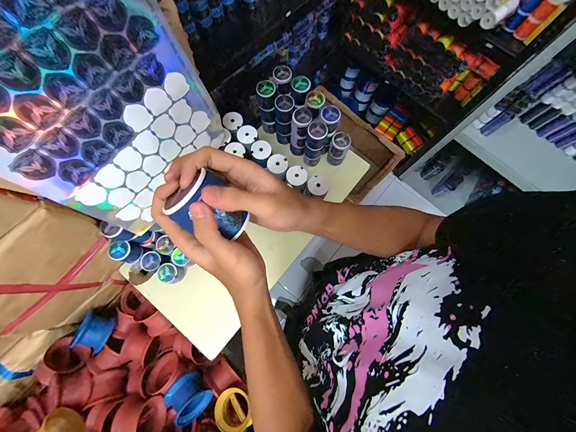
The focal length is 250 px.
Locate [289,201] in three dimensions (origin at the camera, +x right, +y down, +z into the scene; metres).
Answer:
(0.001, -0.014, 0.249)

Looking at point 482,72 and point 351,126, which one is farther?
point 351,126

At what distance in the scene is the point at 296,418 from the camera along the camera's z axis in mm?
306

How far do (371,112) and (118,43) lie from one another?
1543mm

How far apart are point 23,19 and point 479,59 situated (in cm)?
124.4

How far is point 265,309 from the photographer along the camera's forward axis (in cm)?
27.0

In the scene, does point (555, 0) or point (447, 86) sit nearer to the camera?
point (555, 0)

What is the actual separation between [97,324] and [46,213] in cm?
49.6

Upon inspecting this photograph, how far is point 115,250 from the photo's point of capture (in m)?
0.639

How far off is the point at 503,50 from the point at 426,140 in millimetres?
646

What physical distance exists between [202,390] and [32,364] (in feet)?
1.697

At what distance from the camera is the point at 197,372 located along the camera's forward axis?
758 mm

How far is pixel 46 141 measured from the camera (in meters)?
0.357

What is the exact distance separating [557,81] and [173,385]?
1682 millimetres

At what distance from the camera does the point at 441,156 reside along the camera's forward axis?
1410 mm

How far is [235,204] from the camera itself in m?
0.219

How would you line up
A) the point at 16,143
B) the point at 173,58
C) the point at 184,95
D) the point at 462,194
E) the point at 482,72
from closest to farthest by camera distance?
the point at 16,143, the point at 173,58, the point at 184,95, the point at 482,72, the point at 462,194

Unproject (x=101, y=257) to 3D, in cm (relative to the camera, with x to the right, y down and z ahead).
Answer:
(-52.4, 11.7, 69.1)

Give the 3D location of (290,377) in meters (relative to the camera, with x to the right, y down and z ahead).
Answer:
(0.003, 0.202, 0.307)

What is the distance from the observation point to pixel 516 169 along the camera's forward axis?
45.71 inches

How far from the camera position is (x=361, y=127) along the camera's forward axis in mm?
1247

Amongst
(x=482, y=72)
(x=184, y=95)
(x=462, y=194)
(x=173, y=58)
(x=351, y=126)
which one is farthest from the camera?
(x=462, y=194)
